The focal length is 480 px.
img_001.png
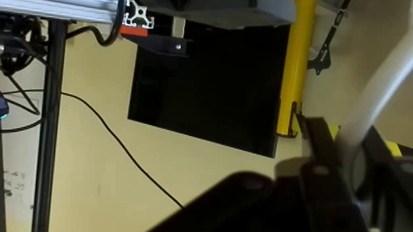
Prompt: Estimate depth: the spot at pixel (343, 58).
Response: By my estimate, the spot at pixel (343, 58) is 60.5 inches from the camera.

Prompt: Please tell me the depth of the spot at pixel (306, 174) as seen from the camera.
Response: The distance between the lens and the spot at pixel (306, 174) is 4.9 inches.

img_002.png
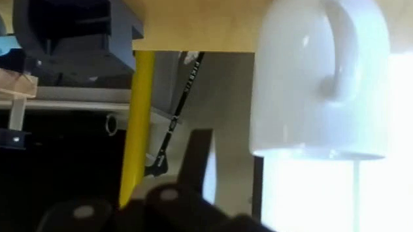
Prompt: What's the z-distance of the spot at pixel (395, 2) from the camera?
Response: From the lens, the spot at pixel (395, 2) is about 11.0 inches away.

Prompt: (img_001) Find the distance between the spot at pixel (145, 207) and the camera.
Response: In camera coordinates, the spot at pixel (145, 207) has a depth of 82.2 inches.

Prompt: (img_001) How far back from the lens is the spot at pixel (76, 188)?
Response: Looking through the camera, the spot at pixel (76, 188) is about 89.7 inches away.

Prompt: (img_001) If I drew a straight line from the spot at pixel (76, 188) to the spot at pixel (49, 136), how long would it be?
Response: Measured in 3D, the distance from the spot at pixel (76, 188) to the spot at pixel (49, 136) is 59.4 inches.

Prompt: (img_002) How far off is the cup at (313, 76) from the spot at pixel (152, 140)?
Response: The actual distance between the spot at pixel (152, 140) and the cup at (313, 76) is close to 55.9 inches.

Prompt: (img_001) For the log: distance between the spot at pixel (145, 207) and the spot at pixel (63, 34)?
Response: As the crow flies, the spot at pixel (145, 207) to the spot at pixel (63, 34) is 54.3 inches.

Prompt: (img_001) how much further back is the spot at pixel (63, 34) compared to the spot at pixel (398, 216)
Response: Depth-wise, the spot at pixel (63, 34) exceeds the spot at pixel (398, 216) by 27.4 inches.

